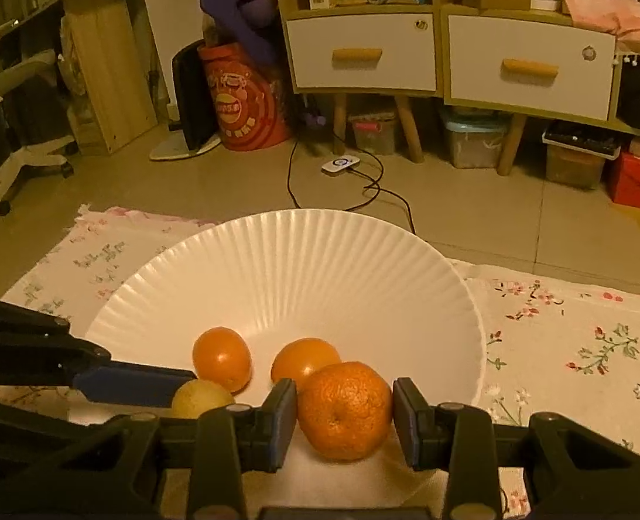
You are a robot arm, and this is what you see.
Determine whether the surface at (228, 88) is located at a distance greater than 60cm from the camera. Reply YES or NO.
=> YES.
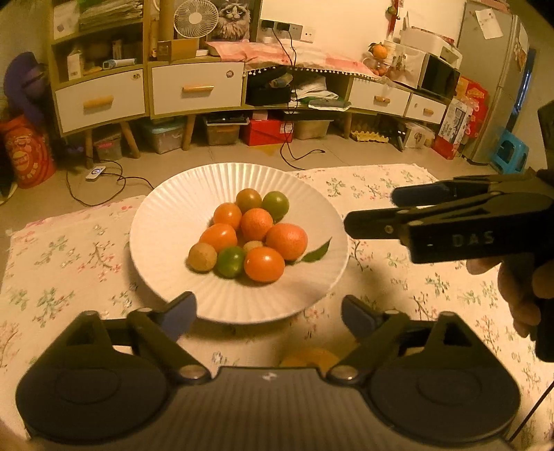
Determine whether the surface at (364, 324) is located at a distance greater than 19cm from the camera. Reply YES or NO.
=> NO.
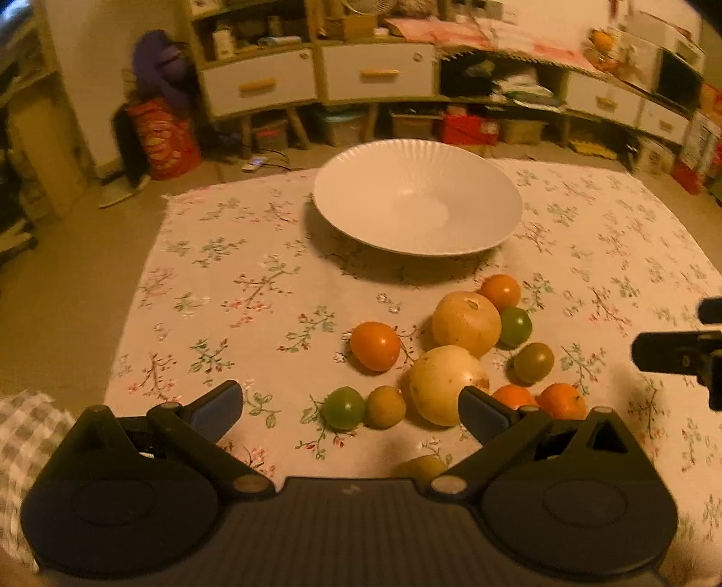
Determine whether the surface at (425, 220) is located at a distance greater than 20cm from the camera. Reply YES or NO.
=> YES.
